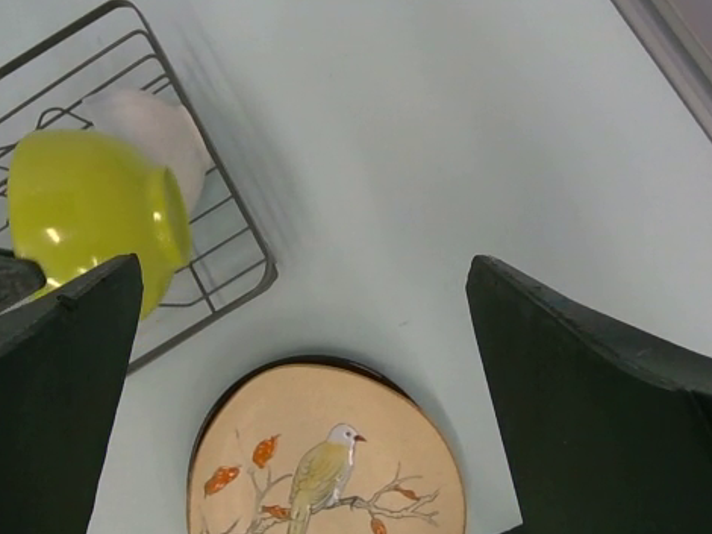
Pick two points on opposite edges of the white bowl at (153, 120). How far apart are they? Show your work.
Actual size ≈ 9.2 cm
Opposite edges: (109, 89), (204, 176)
Size in pixels = √((204 - 109)² + (176 - 89)²) = 129 px
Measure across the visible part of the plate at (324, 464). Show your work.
Actual size ≈ 19.5 cm
Opposite edges: (193, 461), (455, 461)
Size in pixels = 455 - 193 = 262 px
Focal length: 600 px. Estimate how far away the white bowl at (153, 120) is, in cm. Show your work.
Distance from the camera = focal length · actual size / size in pixels = 600 · 9.2 / 129 = 42.8 cm
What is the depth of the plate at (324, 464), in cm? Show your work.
Distance from the camera = focal length · actual size / size in pixels = 600 · 19.5 / 262 = 44.7 cm
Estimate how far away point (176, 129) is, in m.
0.423
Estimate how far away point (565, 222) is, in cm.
45.5
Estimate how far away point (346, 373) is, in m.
0.441
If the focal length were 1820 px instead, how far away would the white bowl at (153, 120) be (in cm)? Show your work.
Distance from the camera = focal length · actual size / size in pixels = 1820 · 9.2 / 129 = 129.8 cm
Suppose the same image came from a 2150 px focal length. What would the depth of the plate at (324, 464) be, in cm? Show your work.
Distance from the camera = focal length · actual size / size in pixels = 2150 · 19.5 / 262 = 160.0 cm
